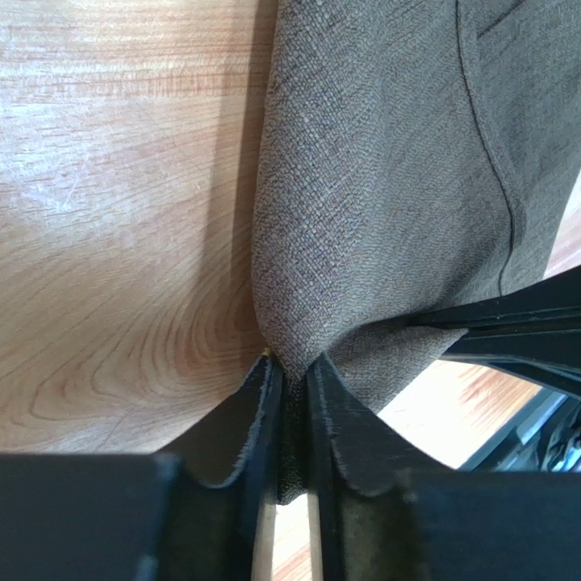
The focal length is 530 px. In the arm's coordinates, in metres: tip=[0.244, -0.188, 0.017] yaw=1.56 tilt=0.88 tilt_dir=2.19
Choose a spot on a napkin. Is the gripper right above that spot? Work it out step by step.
Napkin: at (378, 181)
Spot straight below the gripper: (262, 345)
Error right in the picture ≈ 0.037 m
Error up in the picture ≈ 0.046 m
Picture right, in the arm's axes = (cos(yaw), sin(yaw)) = (cos(1.56), sin(1.56)) = (0.011, 1.000)
Picture up, in the arm's axes = (-sin(yaw), cos(yaw)) = (-1.000, 0.011)
Move = error right × picture right + error up × picture up = 0.037 × (0.011, 1.000) + 0.046 × (-1.000, 0.011) = (-0.046, 0.038) m
New position = tip + move = (0.244, -0.188) + (-0.046, 0.038) = (0.198, -0.150) m
Distance to move = √((-0.046)² + 0.038²) = 0.060 m
Lined up (within 0.02 m)? 0.060 ≥ 0.02, so no
